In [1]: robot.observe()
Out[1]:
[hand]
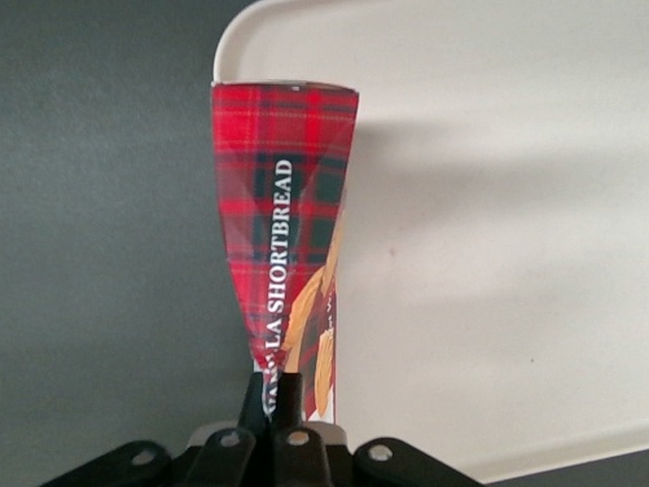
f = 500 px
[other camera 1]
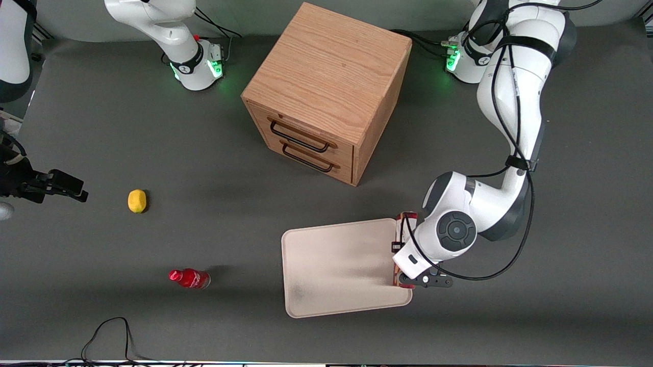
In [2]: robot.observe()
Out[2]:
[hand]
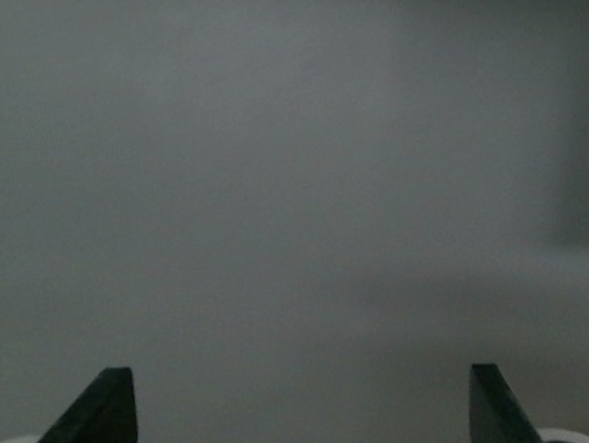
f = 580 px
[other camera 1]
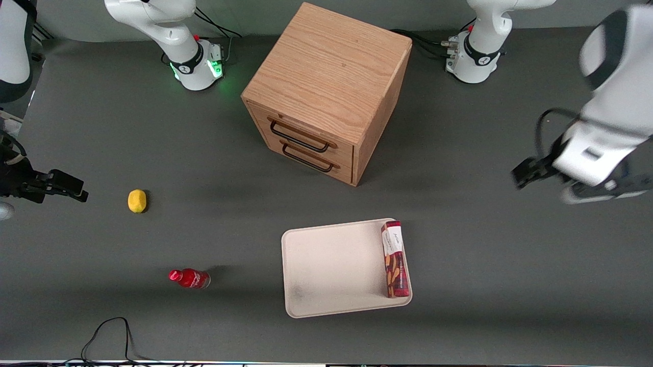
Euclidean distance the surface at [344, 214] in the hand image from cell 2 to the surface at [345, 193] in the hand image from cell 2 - 0.020 metres
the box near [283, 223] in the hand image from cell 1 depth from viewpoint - 0.131 metres
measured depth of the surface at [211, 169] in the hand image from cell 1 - 0.247 metres
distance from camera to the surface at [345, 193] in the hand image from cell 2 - 0.534 metres
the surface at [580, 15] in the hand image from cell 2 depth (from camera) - 0.486 metres
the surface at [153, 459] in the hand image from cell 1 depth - 0.108 metres
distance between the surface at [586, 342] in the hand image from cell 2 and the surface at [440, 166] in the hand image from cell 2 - 0.216 metres
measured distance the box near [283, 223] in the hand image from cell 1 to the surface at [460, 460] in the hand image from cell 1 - 0.221 metres
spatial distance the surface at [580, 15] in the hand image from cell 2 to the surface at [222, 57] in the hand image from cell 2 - 0.328 metres
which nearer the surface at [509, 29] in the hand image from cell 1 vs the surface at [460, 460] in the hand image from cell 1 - the surface at [509, 29] in the hand image from cell 1
